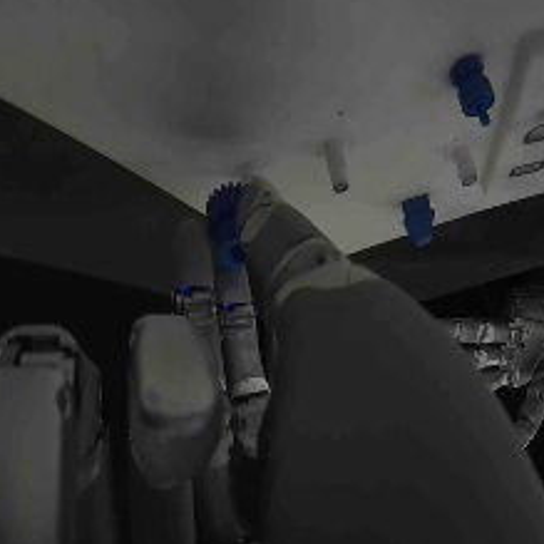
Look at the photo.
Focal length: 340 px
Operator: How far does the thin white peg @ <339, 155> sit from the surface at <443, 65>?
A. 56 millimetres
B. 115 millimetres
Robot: A.
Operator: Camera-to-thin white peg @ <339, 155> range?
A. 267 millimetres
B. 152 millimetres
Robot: B.
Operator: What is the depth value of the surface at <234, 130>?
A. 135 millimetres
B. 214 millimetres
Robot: A.
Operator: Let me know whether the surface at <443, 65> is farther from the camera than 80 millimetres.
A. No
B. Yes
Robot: B.
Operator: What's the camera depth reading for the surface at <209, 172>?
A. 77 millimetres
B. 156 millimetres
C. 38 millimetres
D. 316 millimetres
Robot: B.
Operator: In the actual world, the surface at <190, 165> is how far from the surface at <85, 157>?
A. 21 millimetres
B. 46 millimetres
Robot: B.
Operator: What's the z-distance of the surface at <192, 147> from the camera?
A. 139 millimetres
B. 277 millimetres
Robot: A.
